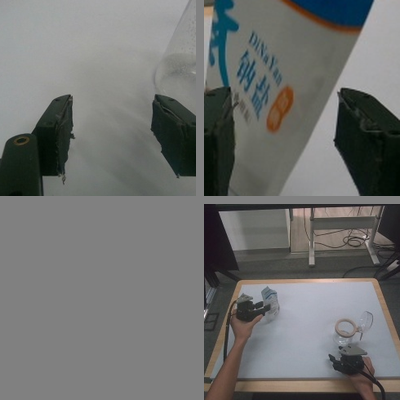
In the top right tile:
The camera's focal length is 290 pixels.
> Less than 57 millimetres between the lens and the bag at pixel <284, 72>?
No
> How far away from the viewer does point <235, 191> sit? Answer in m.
About 0.145 metres
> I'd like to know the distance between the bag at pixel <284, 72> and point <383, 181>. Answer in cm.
About 5.4 centimetres
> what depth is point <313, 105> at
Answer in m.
About 0.113 metres
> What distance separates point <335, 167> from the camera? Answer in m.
About 0.231 metres
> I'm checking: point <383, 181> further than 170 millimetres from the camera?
No
